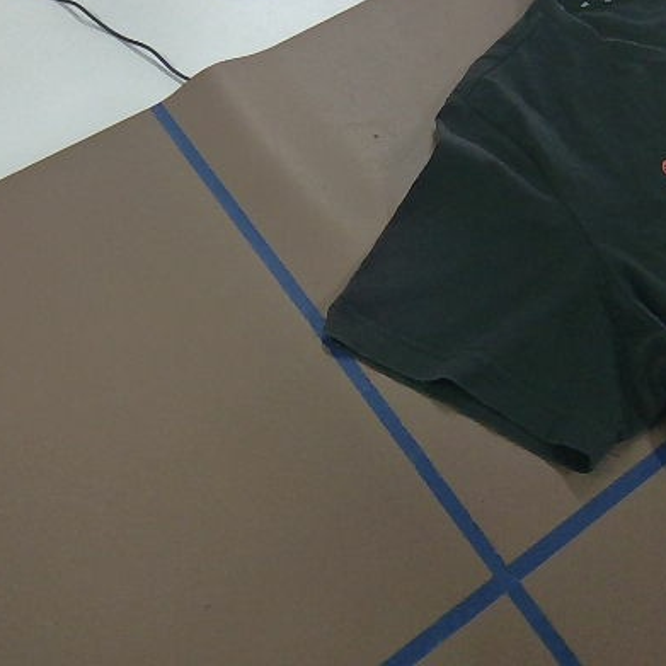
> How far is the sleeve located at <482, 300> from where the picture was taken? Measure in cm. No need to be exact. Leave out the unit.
51
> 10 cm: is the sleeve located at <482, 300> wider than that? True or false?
true
